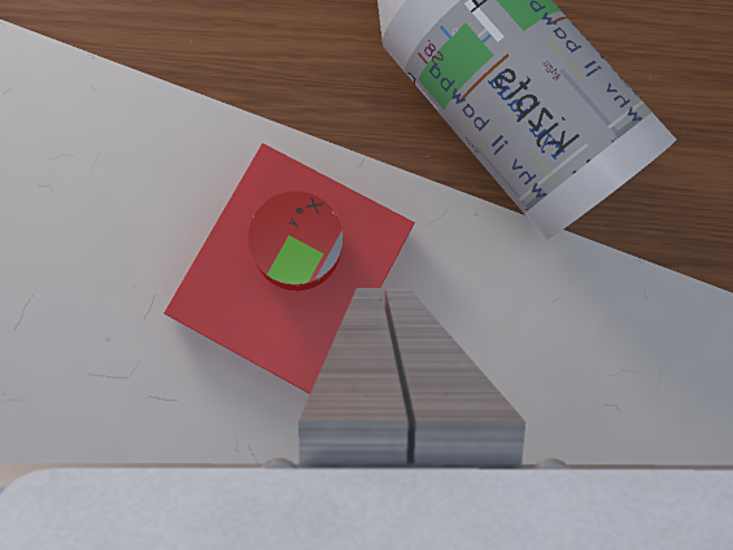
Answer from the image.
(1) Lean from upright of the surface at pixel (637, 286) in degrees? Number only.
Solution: 90
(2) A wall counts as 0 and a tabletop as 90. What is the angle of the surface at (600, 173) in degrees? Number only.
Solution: 68
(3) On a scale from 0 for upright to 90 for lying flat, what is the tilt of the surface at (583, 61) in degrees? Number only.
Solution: 66
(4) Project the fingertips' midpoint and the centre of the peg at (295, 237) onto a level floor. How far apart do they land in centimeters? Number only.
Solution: 5.2
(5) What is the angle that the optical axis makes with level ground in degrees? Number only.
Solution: 81
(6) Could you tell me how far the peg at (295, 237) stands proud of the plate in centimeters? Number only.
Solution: 2.3
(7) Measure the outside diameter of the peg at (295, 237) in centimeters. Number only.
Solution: 3.9
